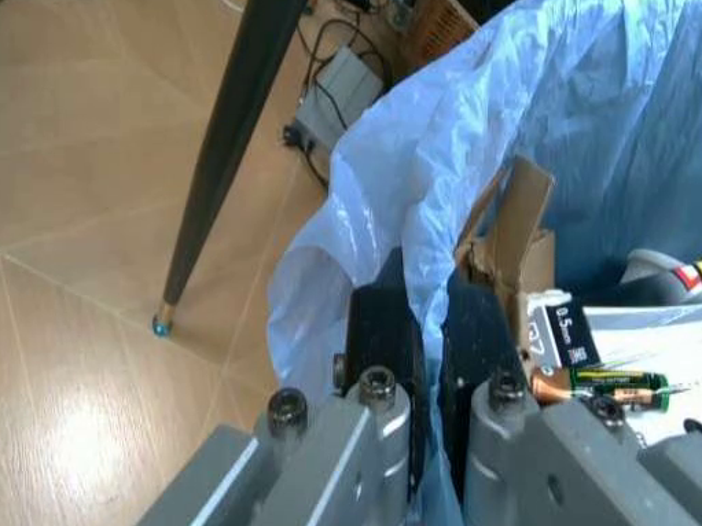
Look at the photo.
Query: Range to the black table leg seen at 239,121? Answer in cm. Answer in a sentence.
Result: The z-distance from the camera to the black table leg seen at 239,121 is 49 cm.
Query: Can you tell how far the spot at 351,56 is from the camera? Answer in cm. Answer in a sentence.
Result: The picture puts the spot at 351,56 at a depth of 118 cm.
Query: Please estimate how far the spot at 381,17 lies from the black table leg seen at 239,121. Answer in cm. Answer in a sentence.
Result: The 3D distance between the spot at 381,17 and the black table leg seen at 239,121 comes to 100 cm.
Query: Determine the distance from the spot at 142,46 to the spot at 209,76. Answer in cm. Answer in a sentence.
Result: The estimated distance from the spot at 209,76 to the spot at 142,46 is 14 cm.
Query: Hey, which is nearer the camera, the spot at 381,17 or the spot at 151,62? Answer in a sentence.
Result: Of the spot at 381,17 and the spot at 151,62, the lower depth value goes to the spot at 151,62.
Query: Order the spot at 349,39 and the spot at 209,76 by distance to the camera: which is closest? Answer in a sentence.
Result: Measured from the camera, the closer of the spot at 349,39 and the spot at 209,76 is the spot at 209,76.
